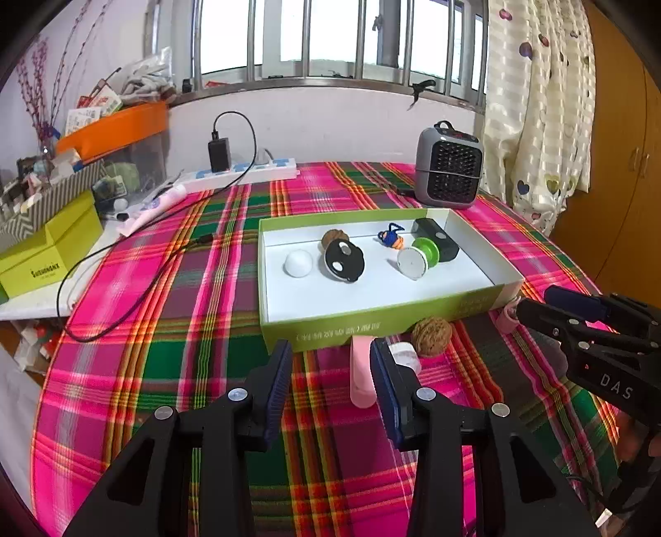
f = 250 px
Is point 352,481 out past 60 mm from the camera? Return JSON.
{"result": true}
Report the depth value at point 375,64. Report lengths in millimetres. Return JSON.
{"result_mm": 528}
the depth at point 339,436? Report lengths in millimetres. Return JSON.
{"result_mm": 134}
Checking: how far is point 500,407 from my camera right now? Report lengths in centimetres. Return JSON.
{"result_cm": 6.3}
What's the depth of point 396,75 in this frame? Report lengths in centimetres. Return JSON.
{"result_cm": 55.2}
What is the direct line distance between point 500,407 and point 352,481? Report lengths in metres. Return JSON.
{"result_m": 0.097}
